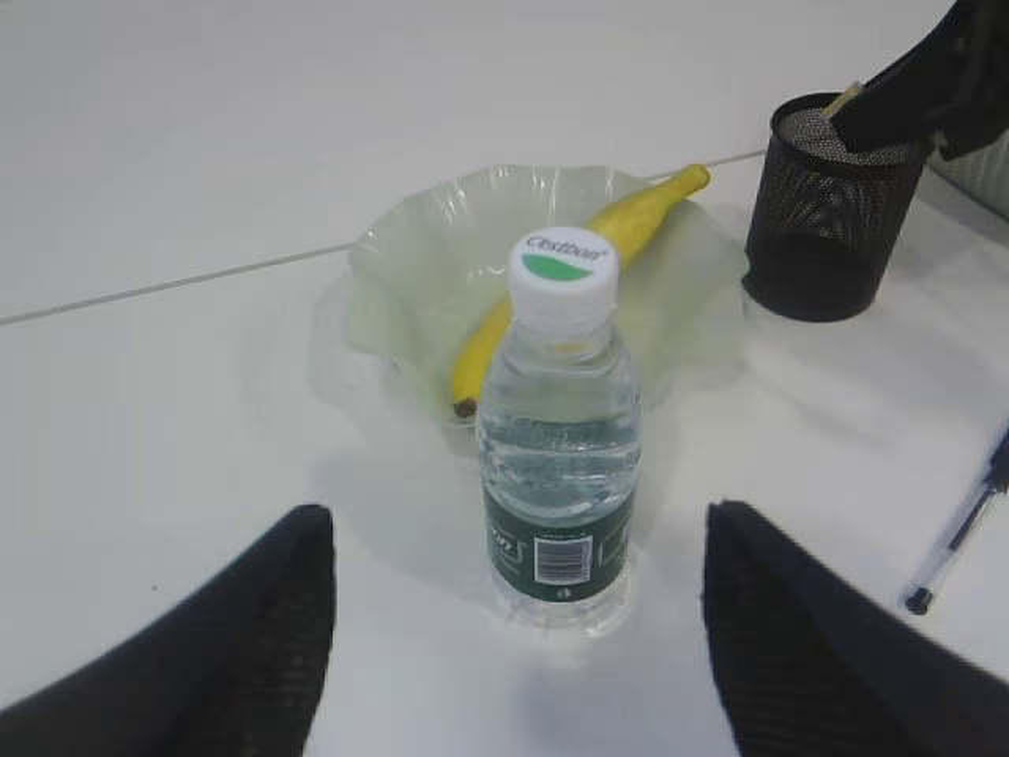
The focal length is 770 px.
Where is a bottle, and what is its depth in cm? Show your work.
Pixel: (558, 413)
Endpoints: (476, 431), (640, 431)
Size in pixels = 640 − 476 = 164 px
True size ≈ 5.6 cm
Depth = focal length × true size / size in pixels = 770 × 5.6 / 164 = 26.3 cm
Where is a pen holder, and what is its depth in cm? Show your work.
Pixel: (831, 204)
Endpoints: (759, 186), (896, 238)
Size in pixels = √((896 − 759)² + (238 − 186)²) = 147 px
True size ≈ 7.8 cm
Depth = focal length × true size / size in pixels = 770 × 7.8 / 147 = 40.9 cm
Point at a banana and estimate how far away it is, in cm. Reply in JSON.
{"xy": [628, 221], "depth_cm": 44.1}
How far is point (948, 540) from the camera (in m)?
0.351
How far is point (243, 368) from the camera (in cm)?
44.5
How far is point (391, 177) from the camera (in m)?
0.586
